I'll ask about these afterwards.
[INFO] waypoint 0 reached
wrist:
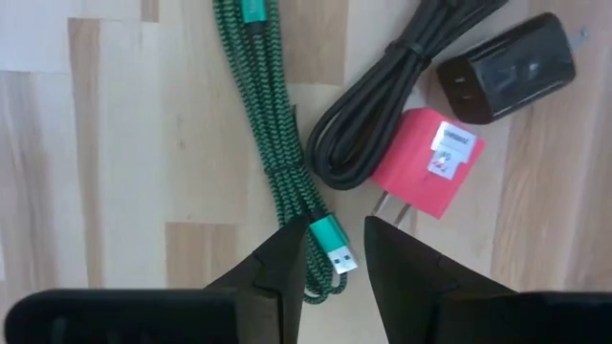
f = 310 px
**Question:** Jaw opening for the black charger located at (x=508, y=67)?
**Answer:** about 1.2 inches

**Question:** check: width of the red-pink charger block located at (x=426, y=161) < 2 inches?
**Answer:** yes

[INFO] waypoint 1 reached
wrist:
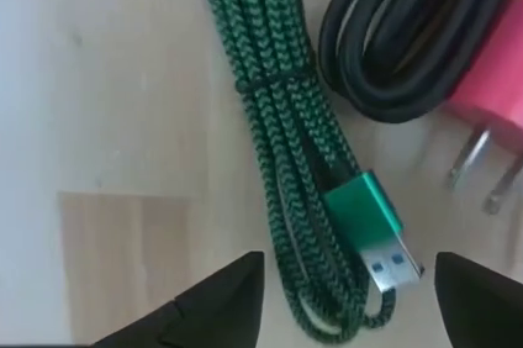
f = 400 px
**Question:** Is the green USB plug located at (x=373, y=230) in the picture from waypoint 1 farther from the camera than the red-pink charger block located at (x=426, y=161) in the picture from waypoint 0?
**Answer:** no

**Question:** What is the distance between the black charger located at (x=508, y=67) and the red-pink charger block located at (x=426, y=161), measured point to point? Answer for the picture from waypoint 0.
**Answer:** about 2.0 inches

